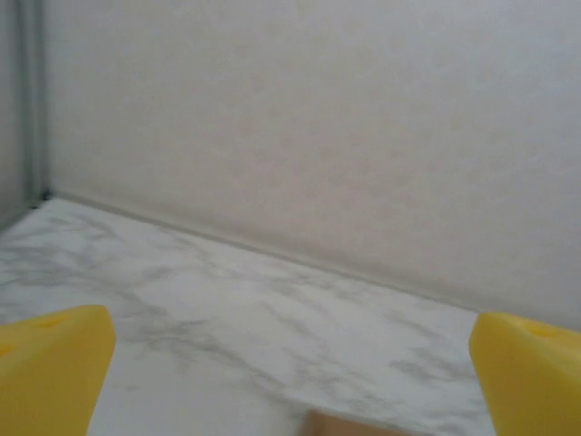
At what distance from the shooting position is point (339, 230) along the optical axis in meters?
0.62

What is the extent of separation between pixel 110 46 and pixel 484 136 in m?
0.55

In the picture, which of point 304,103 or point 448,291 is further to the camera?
point 448,291

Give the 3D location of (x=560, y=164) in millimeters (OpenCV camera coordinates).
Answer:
(413, -79, 535)

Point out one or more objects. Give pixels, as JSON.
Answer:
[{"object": "paper box", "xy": [363, 425]}]

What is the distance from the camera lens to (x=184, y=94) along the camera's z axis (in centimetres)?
51.3

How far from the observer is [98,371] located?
0.293ft

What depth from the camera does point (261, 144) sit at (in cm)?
54.6

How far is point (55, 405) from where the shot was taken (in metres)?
0.07

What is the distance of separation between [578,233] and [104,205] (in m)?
0.80

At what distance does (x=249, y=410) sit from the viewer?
373mm

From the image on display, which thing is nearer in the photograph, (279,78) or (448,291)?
(279,78)

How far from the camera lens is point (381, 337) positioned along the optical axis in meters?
0.52

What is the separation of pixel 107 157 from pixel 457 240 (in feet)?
1.98

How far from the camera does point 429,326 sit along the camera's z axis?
22.74 inches

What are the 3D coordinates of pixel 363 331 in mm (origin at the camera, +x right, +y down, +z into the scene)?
(110, 169, 523)

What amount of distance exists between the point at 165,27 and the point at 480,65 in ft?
1.39

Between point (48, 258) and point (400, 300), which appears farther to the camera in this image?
point (400, 300)
